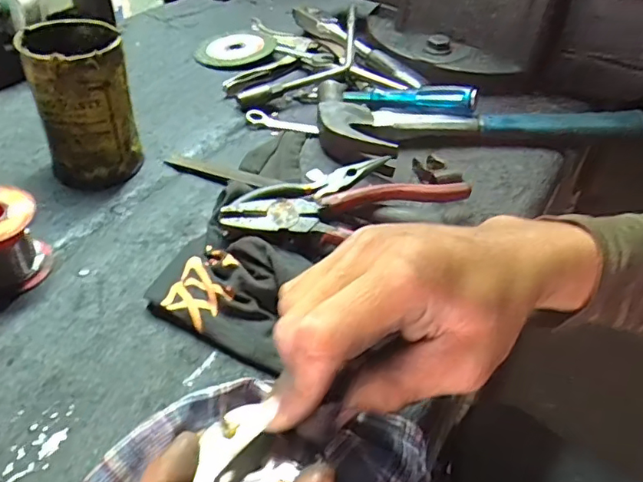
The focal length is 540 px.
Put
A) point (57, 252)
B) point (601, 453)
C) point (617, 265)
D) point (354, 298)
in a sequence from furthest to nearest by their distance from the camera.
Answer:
point (601, 453)
point (57, 252)
point (617, 265)
point (354, 298)

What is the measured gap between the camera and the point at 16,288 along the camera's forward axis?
1.227ft

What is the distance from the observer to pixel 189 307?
1.168 ft

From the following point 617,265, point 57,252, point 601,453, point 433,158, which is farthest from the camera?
point 601,453

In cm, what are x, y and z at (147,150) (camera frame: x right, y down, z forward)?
(-16.2, -8.4, 50.1)

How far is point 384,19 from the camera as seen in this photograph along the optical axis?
2.252 ft

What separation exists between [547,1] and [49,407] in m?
0.58

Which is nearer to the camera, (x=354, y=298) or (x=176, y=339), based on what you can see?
(x=354, y=298)

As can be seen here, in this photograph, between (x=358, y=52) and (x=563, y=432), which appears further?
(x=563, y=432)

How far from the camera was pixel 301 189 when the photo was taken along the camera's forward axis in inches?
17.27

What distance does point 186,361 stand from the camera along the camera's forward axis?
0.34 metres

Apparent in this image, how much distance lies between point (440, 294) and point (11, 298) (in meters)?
0.31

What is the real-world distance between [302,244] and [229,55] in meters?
0.36

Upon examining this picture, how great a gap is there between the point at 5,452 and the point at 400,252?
0.25 m

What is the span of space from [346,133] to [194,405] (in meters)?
0.29

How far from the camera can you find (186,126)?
0.54 metres

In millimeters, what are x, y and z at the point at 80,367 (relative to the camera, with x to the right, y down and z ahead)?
(-151, 79, 337)

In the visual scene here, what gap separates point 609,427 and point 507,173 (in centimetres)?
97.1

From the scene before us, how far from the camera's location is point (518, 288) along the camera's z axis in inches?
9.22

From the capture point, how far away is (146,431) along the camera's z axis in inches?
11.03

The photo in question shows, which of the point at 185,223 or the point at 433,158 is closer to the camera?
the point at 185,223

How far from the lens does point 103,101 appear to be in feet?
1.35

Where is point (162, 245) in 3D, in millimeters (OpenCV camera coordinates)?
(-123, 3, 415)
